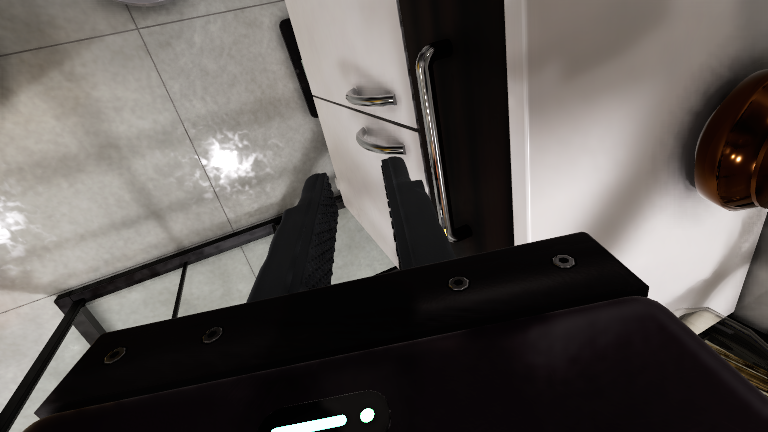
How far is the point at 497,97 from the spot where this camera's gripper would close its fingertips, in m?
0.155

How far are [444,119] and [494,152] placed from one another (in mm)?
79

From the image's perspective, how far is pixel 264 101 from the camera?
105.3cm

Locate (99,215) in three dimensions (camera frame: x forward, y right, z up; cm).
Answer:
(99.7, -80.8, 0.1)

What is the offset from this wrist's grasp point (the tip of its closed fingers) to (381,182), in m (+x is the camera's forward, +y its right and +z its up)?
(0.460, 0.008, 0.046)

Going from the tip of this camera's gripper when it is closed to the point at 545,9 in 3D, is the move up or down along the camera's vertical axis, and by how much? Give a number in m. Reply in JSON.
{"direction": "up", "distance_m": 0.112}

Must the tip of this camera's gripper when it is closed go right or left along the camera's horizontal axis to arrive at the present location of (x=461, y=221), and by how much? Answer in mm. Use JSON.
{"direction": "right", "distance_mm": 102}

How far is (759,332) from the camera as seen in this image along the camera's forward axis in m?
0.494

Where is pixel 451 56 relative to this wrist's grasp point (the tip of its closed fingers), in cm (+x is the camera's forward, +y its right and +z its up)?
(12.5, 7.3, 12.5)

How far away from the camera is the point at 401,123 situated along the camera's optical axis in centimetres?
46.4

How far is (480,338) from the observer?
5.6cm

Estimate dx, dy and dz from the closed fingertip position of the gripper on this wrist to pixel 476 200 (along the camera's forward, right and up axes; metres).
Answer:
(0.173, 0.107, 0.000)

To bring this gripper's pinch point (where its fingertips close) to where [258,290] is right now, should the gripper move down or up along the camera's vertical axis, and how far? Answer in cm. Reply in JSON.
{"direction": "down", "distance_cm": 3.7}

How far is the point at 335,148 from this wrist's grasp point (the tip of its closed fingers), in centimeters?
76.4

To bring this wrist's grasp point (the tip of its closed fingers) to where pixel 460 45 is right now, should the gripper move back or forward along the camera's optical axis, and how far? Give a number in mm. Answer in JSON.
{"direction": "forward", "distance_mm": 108}

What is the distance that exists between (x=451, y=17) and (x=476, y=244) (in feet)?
0.739

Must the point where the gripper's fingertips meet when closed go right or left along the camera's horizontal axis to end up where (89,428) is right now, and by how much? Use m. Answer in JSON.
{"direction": "left", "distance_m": 0.034}

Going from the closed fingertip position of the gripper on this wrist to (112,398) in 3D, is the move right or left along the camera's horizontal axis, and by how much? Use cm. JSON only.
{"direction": "left", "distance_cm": 3.5}

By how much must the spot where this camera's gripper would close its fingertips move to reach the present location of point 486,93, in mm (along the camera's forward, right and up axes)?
(99, 96, 83)

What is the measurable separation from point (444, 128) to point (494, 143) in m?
0.080
